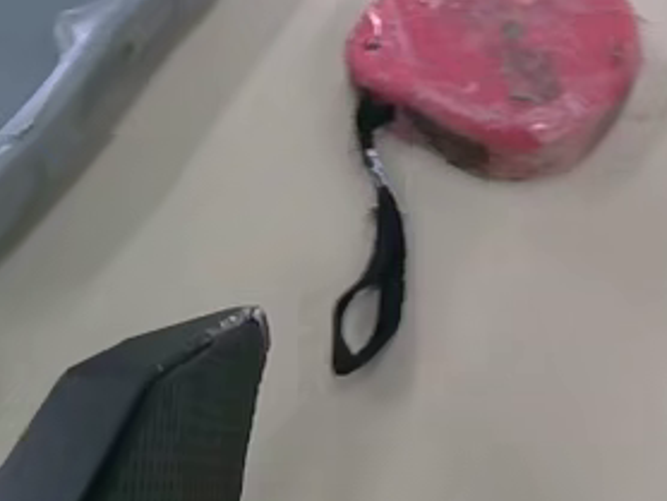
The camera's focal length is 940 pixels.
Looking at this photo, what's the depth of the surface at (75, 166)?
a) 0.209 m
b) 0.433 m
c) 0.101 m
a) 0.209 m

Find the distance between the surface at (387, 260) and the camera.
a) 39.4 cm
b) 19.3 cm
b) 19.3 cm

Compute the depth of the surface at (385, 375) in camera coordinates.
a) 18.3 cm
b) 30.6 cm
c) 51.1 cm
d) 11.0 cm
a) 18.3 cm

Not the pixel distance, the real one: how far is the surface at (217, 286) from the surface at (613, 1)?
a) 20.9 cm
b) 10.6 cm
b) 10.6 cm

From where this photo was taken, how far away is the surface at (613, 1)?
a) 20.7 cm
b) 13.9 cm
a) 20.7 cm

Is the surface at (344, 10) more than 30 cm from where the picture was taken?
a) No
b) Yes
a) No

